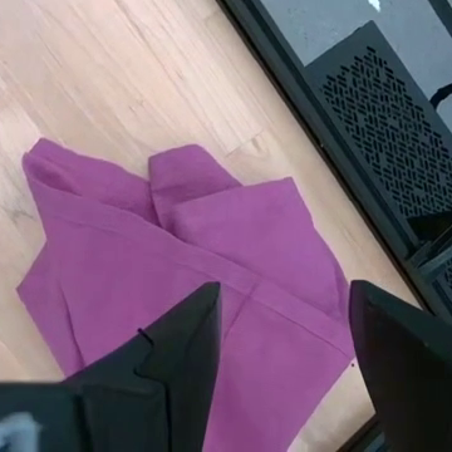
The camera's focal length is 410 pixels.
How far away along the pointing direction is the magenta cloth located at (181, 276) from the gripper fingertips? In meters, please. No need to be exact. Roughly 0.13 meters
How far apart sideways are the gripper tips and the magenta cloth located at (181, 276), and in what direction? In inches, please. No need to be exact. Left by 2 inches
